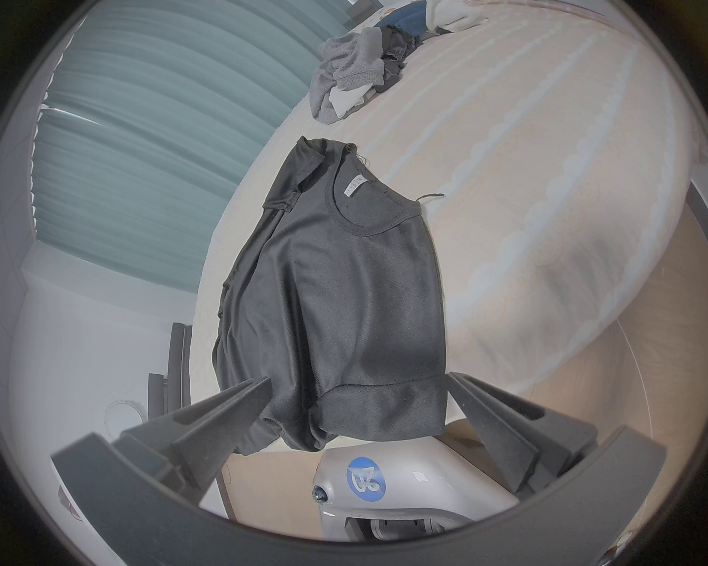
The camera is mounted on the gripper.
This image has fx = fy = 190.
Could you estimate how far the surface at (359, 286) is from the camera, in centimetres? Somewhere near 16.9 cm.
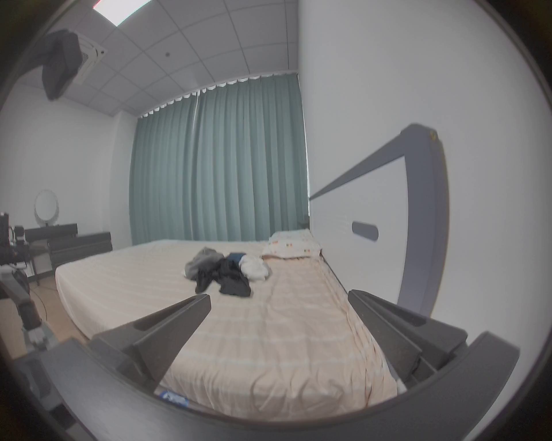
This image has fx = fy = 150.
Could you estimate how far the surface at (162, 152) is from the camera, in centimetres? Somewhere near 204.8 cm.
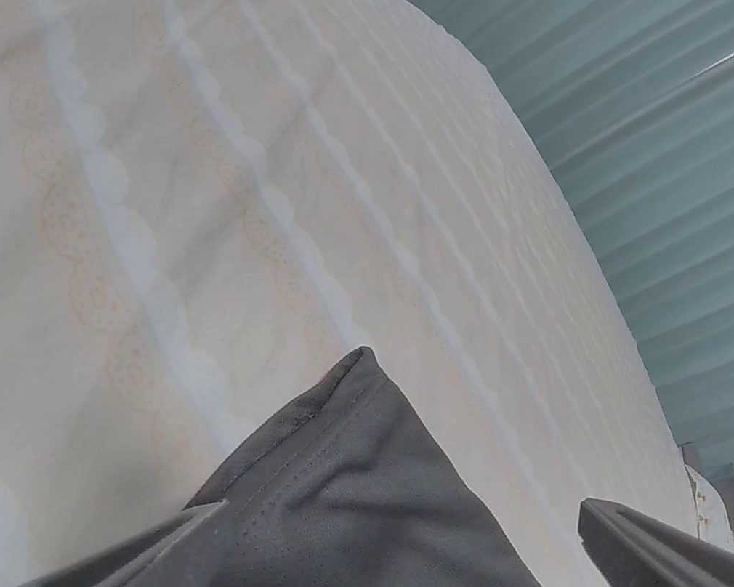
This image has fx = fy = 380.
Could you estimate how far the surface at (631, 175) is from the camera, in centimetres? Somewhere near 110.1 cm.
